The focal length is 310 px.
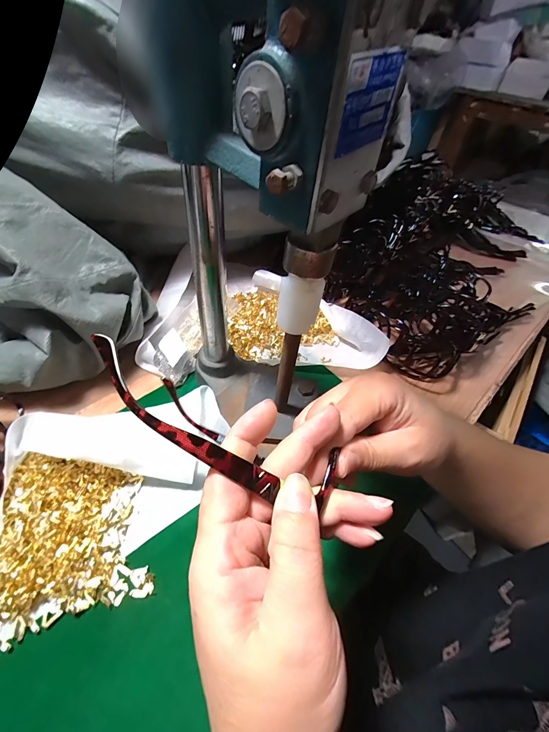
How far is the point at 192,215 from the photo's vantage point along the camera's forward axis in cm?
23.5

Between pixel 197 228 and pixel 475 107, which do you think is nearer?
pixel 197 228

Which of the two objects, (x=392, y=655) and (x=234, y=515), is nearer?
(x=234, y=515)

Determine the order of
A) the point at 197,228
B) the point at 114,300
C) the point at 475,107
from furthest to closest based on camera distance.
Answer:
the point at 475,107 → the point at 114,300 → the point at 197,228

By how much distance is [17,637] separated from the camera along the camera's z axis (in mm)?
231

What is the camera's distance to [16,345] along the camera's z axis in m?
0.324

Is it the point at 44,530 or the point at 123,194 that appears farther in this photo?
the point at 123,194

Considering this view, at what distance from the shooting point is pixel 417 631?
0.940ft

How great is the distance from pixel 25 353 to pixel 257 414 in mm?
303

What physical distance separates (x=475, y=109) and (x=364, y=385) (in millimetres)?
2459

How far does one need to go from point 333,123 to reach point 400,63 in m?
0.044

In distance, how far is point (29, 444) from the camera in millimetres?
268

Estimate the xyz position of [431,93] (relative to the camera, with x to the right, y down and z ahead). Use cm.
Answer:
(85.0, -149.0, 172.1)

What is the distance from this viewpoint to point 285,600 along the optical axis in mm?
116

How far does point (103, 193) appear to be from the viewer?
0.362 m

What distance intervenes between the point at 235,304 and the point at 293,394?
0.200 meters

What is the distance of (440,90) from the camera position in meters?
1.651

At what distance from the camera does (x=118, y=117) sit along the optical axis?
32.2cm

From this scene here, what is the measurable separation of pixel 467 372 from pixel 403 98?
433 millimetres

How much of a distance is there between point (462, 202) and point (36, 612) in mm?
869

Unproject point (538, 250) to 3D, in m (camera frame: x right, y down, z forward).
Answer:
(0.547, -0.242, 0.685)

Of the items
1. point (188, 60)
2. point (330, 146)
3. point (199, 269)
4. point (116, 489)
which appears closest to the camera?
point (330, 146)

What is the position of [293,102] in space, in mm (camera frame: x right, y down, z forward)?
(7, -106, 123)
